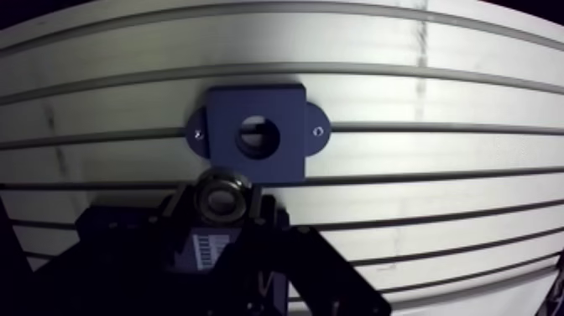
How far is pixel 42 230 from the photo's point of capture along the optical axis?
0.304 meters

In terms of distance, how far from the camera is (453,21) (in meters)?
0.238

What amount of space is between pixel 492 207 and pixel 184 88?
346 mm

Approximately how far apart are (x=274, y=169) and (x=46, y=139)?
23.7 centimetres

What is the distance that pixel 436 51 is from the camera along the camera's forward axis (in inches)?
9.54

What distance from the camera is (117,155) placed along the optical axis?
0.889 feet

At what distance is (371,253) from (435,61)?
202 millimetres

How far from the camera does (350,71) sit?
254 millimetres

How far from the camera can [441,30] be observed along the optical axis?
235 mm

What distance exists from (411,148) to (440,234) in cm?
11.6

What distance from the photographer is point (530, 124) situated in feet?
0.884

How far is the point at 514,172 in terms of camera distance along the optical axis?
11.68 inches

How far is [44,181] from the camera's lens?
0.913 ft

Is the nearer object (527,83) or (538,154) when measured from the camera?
(527,83)

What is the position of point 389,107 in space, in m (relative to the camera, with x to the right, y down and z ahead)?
(0.095, -0.050, 0.262)

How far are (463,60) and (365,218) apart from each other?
7.03 inches

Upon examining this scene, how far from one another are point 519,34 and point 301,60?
23.2 cm

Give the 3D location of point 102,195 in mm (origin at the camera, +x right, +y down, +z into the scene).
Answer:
(-176, 29, 287)

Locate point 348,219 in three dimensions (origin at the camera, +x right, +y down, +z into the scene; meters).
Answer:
(0.068, 0.051, 0.305)

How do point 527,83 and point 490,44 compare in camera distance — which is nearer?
point 490,44

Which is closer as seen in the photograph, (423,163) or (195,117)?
(195,117)
